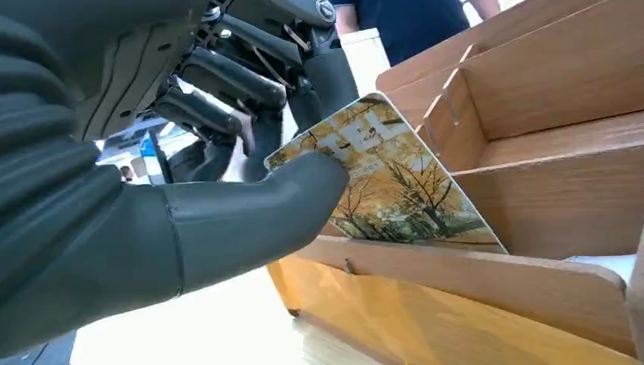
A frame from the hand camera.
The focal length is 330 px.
How distant is point (x=502, y=212) from point (x=451, y=159)?
1: 10.4 cm
2: 7.4 cm
2
How distant is point (x=493, y=269) from point (x=455, y=276)?
1.4 cm
How distant is point (x=588, y=278) from point (x=433, y=271)?
1: 6.4 cm
2: 4.3 cm
3: 9.6 cm
4: 2.9 cm
2
Looking at this photo, what's the depth of point (x=455, y=276)?
1: 35.9 cm
2: 9.7 cm
3: 18.6 cm
2
What's the camera depth reading for point (x=563, y=290)?
1: 7.2 cm
2: 12.6 cm
3: 22.0 cm
1
